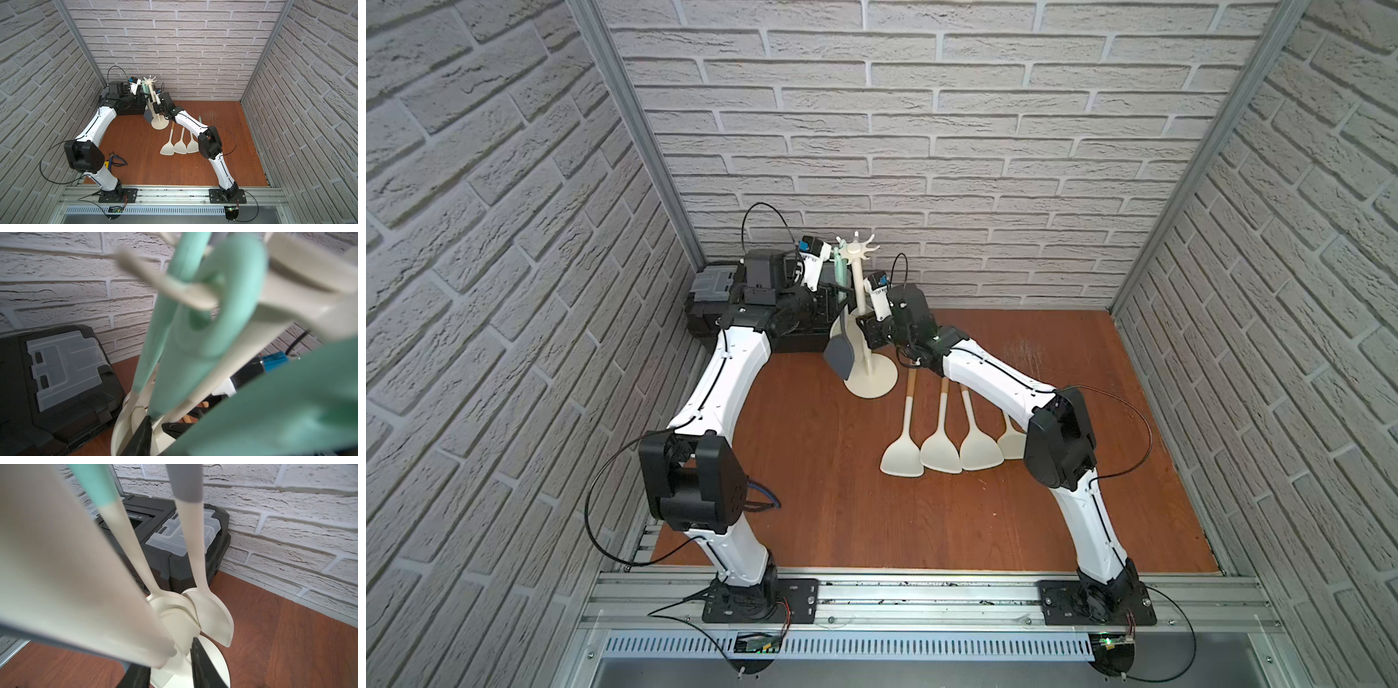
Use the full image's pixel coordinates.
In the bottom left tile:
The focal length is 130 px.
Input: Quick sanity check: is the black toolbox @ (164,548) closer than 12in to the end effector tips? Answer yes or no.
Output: yes
